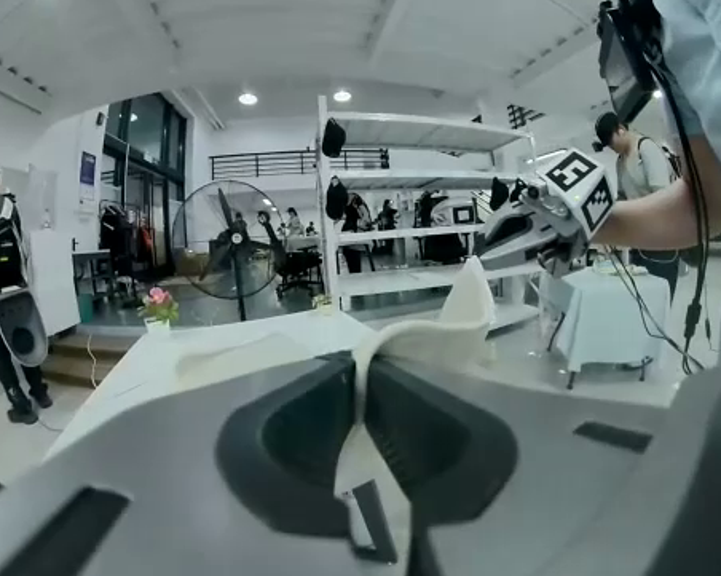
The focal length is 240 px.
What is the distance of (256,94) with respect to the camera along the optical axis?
484.3cm

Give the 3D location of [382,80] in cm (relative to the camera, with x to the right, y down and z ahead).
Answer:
(23.7, -211.6, 191.0)

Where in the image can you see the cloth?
[437,332]

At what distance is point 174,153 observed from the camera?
462.2 cm

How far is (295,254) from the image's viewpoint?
295.2 cm

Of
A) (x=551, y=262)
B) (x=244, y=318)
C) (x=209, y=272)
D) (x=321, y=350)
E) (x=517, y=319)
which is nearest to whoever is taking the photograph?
(x=551, y=262)

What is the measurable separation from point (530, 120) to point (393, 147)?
13.817ft

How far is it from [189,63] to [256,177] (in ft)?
18.229

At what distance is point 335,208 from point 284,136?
22.059 feet

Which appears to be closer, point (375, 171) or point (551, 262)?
point (551, 262)

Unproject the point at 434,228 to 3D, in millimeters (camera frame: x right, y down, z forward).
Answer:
(540, -416, 1661)

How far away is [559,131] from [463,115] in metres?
3.098

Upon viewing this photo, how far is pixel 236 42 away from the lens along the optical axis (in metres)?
1.311

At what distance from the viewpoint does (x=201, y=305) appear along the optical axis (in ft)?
8.812

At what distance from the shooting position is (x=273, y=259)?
1644 millimetres

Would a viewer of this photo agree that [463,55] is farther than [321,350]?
Yes

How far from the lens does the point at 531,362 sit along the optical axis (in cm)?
160.3

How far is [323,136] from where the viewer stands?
1.341m
